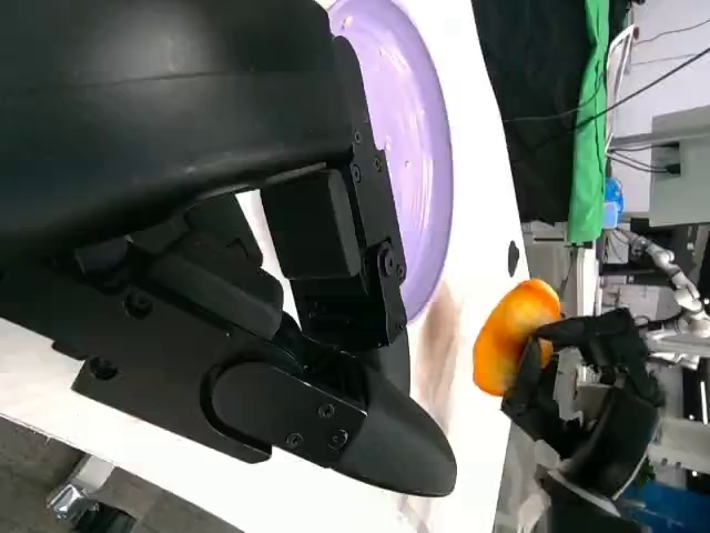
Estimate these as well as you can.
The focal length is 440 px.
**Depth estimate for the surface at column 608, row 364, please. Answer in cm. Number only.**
30.6

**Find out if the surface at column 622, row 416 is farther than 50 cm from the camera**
No

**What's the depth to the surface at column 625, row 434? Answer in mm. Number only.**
275

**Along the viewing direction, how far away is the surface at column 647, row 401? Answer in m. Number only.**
0.280

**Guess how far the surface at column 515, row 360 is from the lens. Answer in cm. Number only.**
33.4

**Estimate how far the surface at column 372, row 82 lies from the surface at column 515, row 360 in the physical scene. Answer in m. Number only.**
0.226

